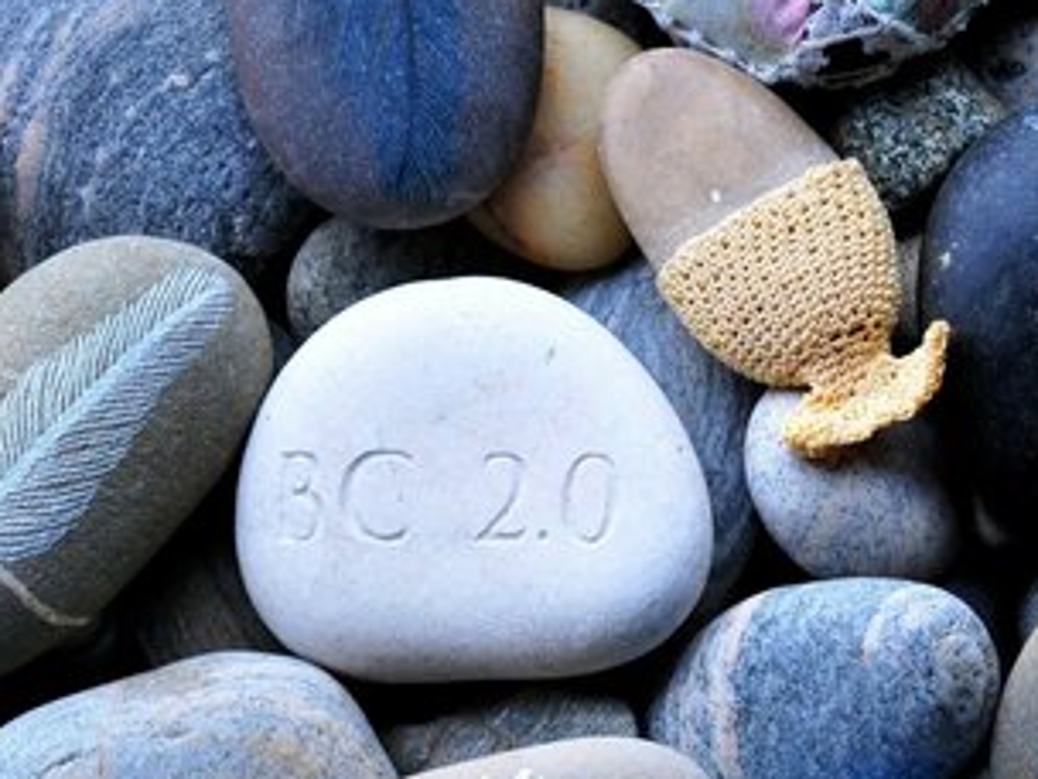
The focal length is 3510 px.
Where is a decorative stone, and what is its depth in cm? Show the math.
Pixel: (469, 493)
Endpoints: (240, 473), (708, 514)
Size in pixels = sqrt((708 - 240)**2 + (514 - 473)**2) = 470 px
Physical size ~ 8.4 cm
Depth = focal length * physical size / size in pixels = 3510 * 8.4 / 470 = 62.7 cm
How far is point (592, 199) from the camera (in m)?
0.647
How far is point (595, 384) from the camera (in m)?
0.628
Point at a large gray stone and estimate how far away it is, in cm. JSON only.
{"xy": [49, 459], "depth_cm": 61.9}
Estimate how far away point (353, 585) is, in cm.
62.4
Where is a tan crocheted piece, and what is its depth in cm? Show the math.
Pixel: (810, 305)
Endpoints: (739, 210), (892, 421)
Size in pixels = sqrt((892 - 739)**2 + (421 - 210)**2) = 261 px
Physical size ~ 4.7 cm
Depth = focal length * physical size / size in pixels = 3510 * 4.7 / 261 = 63.2 cm
